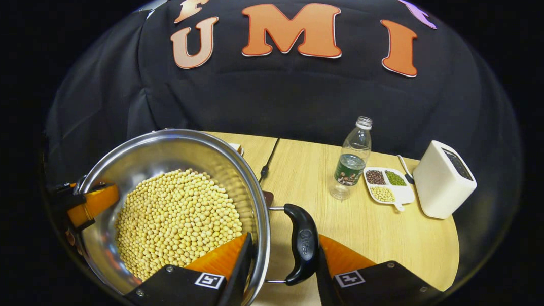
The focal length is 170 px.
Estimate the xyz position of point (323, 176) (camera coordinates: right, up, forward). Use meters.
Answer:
(0.146, -0.073, 0.456)

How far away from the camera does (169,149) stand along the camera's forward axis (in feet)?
0.632

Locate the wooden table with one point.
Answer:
(357, 231)

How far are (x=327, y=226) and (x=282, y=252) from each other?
116 mm

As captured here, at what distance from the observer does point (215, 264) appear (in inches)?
2.80

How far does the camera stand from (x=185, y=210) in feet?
0.534

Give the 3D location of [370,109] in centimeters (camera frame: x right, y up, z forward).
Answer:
(37.5, 20.5, 55.2)

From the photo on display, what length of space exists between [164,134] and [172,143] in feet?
0.062

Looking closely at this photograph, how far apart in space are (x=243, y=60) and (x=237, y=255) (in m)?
0.680

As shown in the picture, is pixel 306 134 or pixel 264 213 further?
pixel 306 134

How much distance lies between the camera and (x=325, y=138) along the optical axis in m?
0.674

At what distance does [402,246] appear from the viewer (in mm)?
222

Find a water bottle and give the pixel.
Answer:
(352,158)

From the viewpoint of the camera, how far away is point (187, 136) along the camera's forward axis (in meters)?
0.184

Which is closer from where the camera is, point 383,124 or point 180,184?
point 180,184

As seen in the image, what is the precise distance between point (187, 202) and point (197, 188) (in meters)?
0.024

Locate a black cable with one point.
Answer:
(266, 166)

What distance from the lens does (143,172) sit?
7.42 inches

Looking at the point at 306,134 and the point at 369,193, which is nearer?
the point at 369,193

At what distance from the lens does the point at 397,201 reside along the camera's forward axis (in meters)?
0.325

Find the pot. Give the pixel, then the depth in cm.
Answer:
[170,145], 19.0 cm

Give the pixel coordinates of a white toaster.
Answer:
(443, 186)
